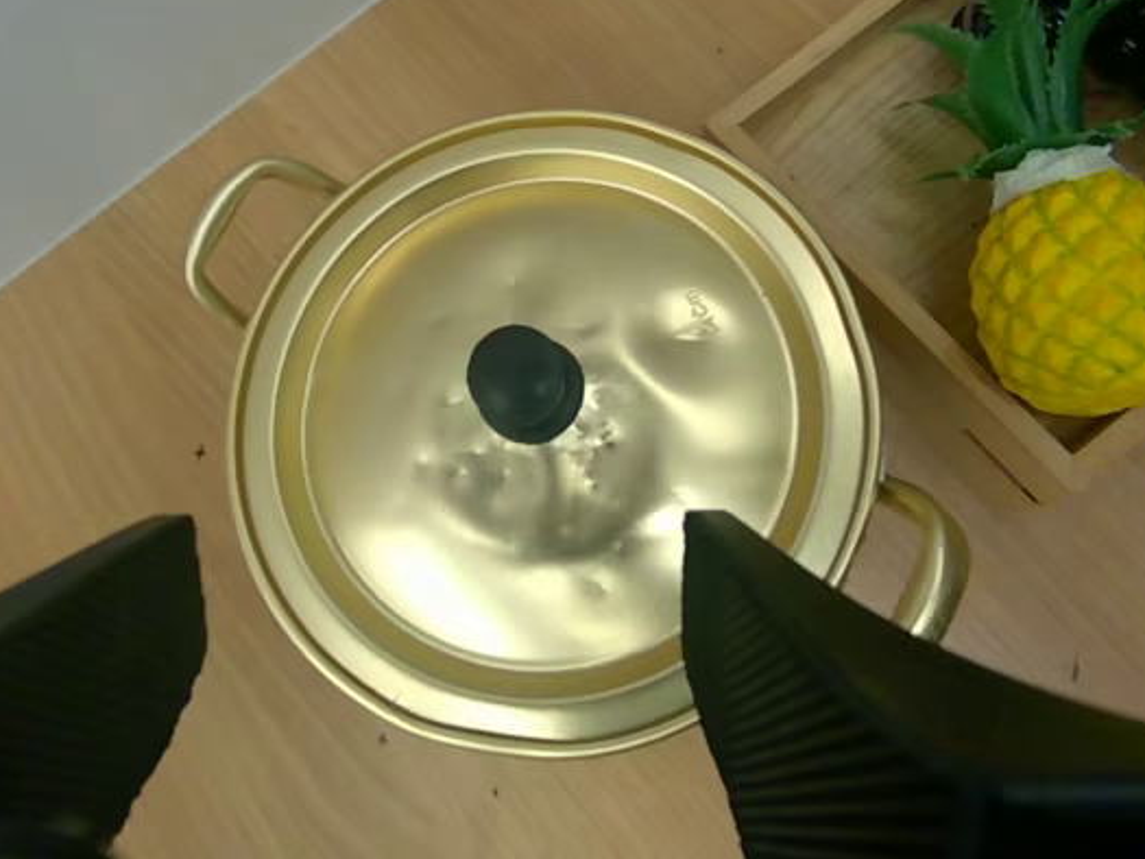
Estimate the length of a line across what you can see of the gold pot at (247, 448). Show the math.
Real size ≈ 17.0 cm
Edge pixels: (304, 656), (786, 201)
Size in the image = √((786 − 304)² + (656 − 201)²) = 663 px
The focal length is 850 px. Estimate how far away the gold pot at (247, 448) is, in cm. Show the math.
Depth = focal length × real size / size in the image = 850 × 17.0 / 663 = 21.8 cm
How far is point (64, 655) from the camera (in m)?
0.085
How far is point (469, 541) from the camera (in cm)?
21.5
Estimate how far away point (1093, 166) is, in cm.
22.9
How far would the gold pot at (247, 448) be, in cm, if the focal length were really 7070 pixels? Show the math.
Depth = focal length × real size / size in the image = 7070 × 17.0 / 663 = 181.3 cm
